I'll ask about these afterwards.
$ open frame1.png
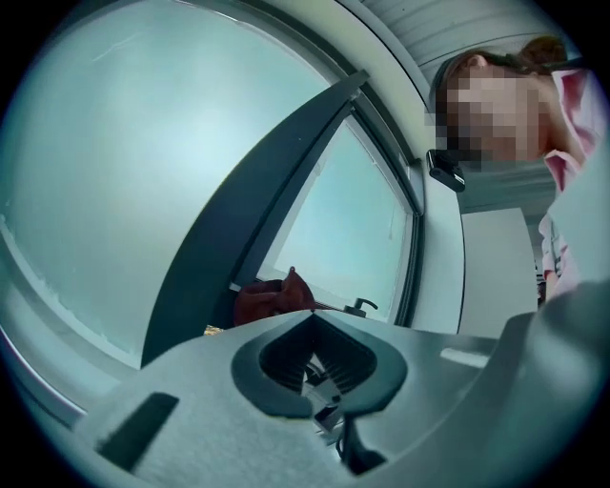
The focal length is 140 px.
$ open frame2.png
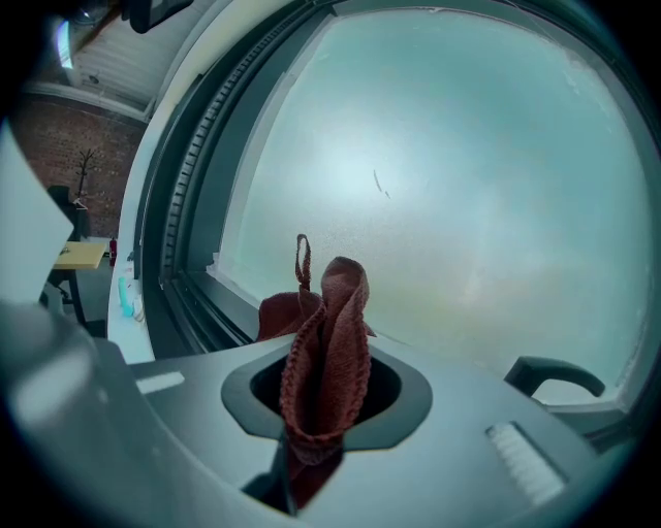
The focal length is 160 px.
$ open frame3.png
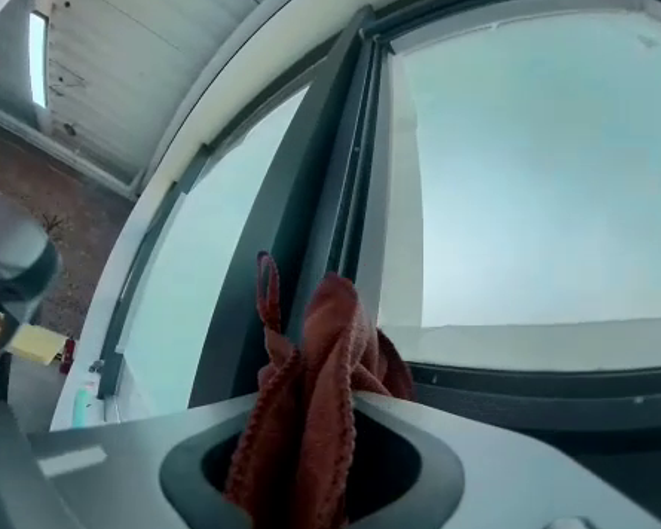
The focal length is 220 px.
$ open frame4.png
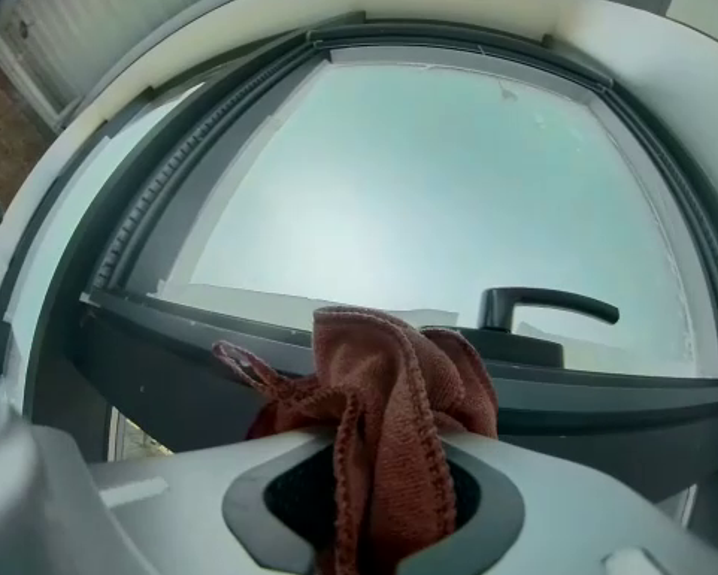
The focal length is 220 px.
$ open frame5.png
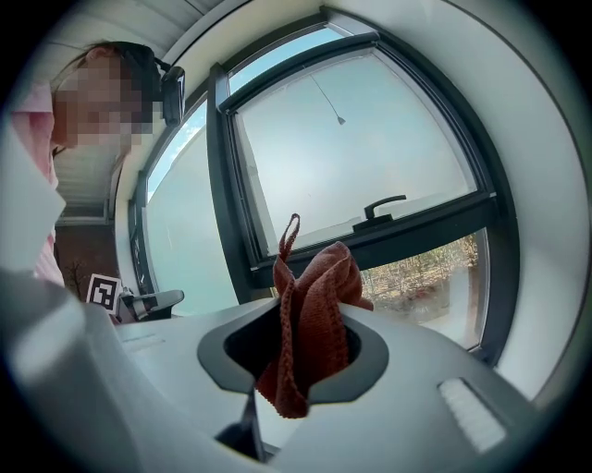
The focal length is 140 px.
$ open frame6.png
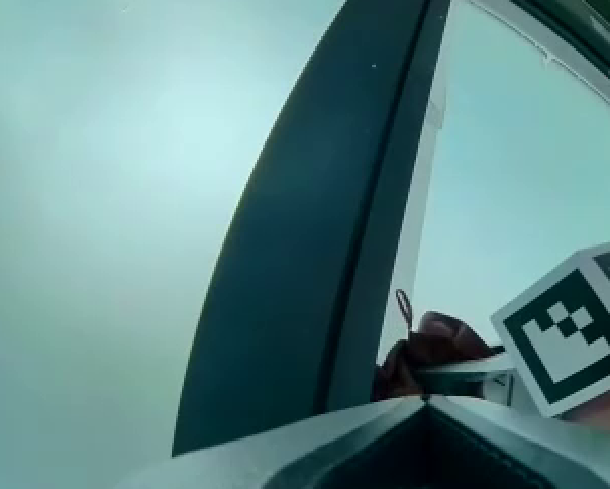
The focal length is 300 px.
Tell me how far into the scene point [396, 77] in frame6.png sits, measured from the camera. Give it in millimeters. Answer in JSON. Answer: {"result_mm": 254}
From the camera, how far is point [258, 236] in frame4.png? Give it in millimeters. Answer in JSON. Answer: {"result_mm": 262}
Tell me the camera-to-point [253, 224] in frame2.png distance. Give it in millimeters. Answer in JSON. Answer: {"result_mm": 193}
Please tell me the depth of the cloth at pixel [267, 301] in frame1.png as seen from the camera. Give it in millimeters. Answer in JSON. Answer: {"result_mm": 190}
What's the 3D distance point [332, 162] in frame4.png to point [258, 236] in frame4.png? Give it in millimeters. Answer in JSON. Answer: {"result_mm": 147}
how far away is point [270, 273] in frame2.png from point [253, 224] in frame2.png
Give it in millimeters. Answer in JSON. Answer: {"result_mm": 72}
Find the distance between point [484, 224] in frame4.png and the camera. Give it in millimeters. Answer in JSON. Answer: {"result_mm": 227}
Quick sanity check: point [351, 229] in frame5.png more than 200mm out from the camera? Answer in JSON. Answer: {"result": true}
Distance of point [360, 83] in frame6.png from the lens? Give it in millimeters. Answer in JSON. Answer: {"result_mm": 246}
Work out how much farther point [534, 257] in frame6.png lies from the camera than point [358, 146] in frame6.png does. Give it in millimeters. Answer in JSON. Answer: {"result_mm": 118}
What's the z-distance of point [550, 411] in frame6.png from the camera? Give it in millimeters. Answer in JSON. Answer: {"result_mm": 112}
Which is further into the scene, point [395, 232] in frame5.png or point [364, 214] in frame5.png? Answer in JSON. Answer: {"result": "point [364, 214] in frame5.png"}
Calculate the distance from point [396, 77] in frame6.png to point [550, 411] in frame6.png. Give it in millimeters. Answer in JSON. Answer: {"result_mm": 289}
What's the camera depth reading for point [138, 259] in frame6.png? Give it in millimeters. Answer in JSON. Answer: {"result_mm": 295}
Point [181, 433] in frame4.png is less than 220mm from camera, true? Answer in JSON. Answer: {"result": true}
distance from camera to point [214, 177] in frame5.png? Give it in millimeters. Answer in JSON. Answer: {"result_mm": 505}
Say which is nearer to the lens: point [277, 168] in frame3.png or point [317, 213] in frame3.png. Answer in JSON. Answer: {"result": "point [317, 213] in frame3.png"}
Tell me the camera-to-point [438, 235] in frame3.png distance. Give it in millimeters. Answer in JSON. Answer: {"result_mm": 230}
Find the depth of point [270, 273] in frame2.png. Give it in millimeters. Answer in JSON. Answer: {"result_mm": 177}
